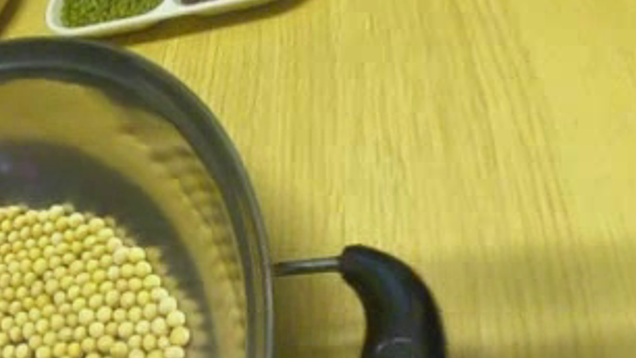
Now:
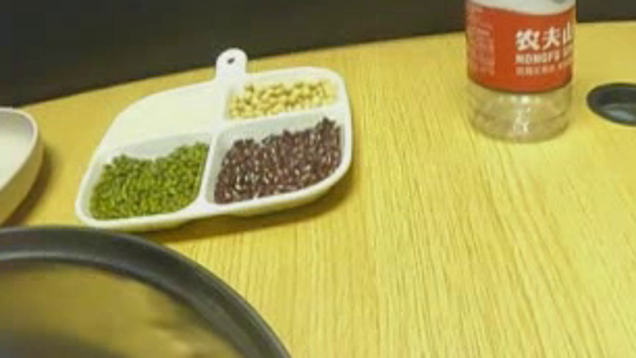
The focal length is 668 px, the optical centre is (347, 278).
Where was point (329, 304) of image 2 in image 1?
[289, 95]
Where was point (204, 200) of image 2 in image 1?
[171, 2]
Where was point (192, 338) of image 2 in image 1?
[153, 138]
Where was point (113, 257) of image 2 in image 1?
[80, 63]
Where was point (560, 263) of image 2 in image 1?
[515, 62]
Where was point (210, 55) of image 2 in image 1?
out of view
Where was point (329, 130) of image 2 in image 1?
out of view
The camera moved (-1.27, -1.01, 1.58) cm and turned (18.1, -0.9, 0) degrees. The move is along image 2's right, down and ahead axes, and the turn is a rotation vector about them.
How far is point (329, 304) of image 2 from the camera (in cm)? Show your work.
Match in image 1: (289, 95)
Lens distortion: too large to triangulate
Depth ≈ 28.3 cm
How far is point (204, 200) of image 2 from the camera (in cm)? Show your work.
Match in image 1: (171, 2)
Lens distortion: too large to triangulate
Depth ≈ 33.3 cm
